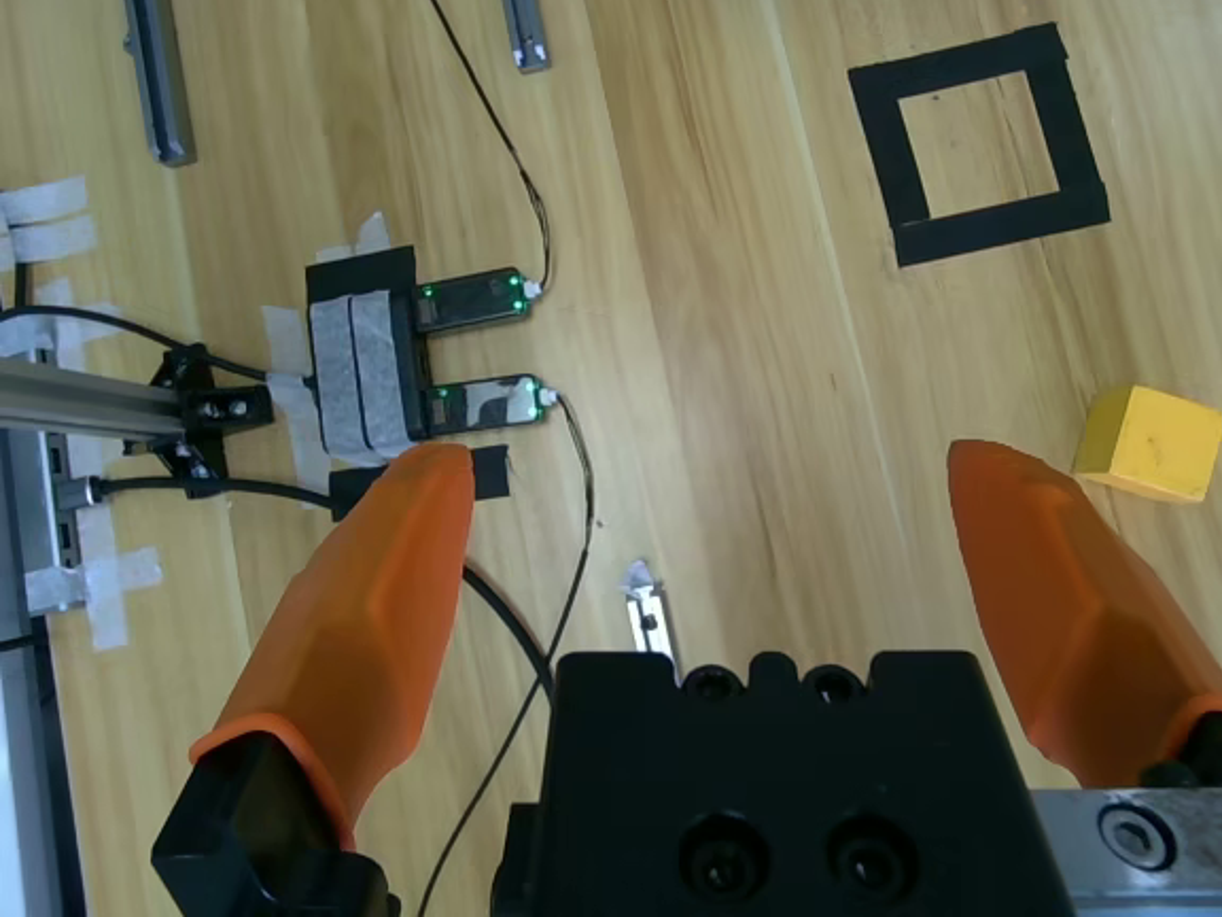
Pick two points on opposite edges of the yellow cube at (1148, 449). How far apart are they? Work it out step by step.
Physical span ≈ 4.3 cm
Edge pixels: (1136, 491), (1166, 394)
Span in pixels = √((1166 - 1136)² + (491 - 394)²) = 102 px
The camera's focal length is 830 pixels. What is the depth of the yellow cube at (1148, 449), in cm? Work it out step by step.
Distance = focal length × physical span / span in pixels = 830 × 4.3 / 102 = 35.0 cm
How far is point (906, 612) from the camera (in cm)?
38.1
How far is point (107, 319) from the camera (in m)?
0.414
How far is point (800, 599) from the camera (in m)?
0.385
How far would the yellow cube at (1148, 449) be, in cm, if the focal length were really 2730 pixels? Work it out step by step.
Distance = focal length × physical span / span in pixels = 2730 × 4.3 / 102 = 115.1 cm
